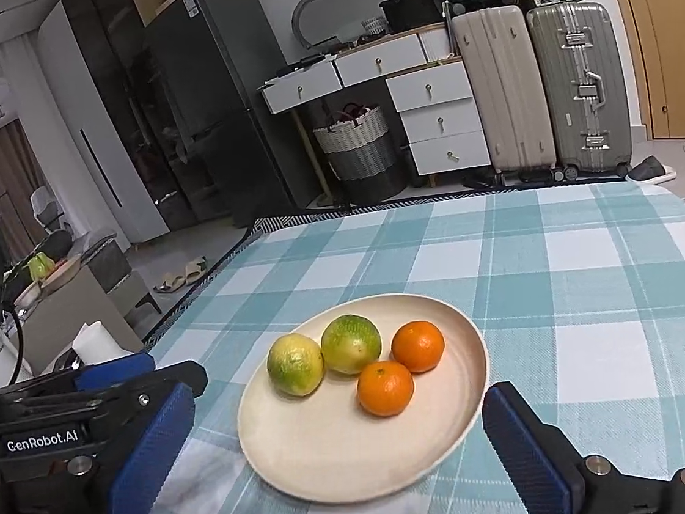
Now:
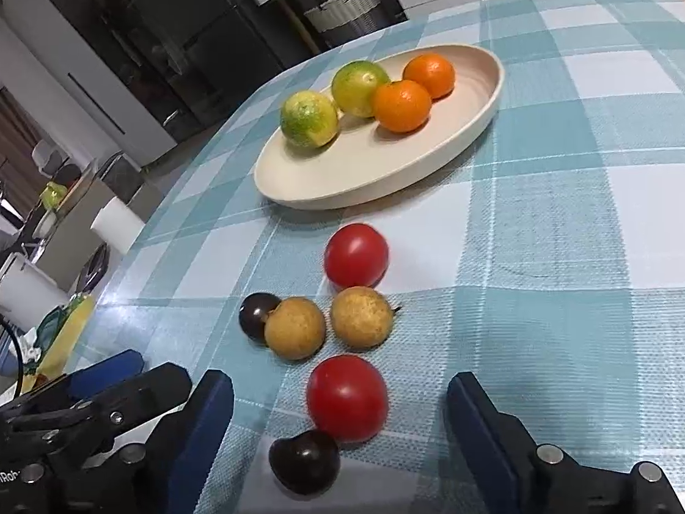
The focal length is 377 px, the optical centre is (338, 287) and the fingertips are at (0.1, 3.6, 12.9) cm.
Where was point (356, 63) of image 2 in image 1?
[350, 319]
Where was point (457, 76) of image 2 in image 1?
[445, 345]
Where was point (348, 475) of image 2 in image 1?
out of view
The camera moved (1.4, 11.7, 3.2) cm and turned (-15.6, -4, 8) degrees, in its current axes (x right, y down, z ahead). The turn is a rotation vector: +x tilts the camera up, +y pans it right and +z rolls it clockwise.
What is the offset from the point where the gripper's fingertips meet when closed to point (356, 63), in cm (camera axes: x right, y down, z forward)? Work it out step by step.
In image 1: (350, 319)
Lens distortion: too large to triangulate
Depth ≈ 25.1 cm
Right of the camera ≈ 1.4 cm
Down from the camera ≈ -17.1 cm
From the fingertips = (right, down, depth) - fingertips = (1.4, -17.1, 25.1) - (0.1, 3.6, 12.9) = (1.3, -20.7, 12.2) cm
Between the fingers? no
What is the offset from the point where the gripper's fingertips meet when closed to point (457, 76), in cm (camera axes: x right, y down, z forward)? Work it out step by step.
In image 1: (445, 345)
Lens distortion: too large to triangulate
Depth ≈ 24.9 cm
Right of the camera ≈ 9.3 cm
Down from the camera ≈ -16.4 cm
From the fingertips = (right, down, depth) - fingertips = (9.3, -16.4, 24.9) - (0.1, 3.6, 12.9) = (9.2, -20.0, 12.0) cm
Between the fingers? no
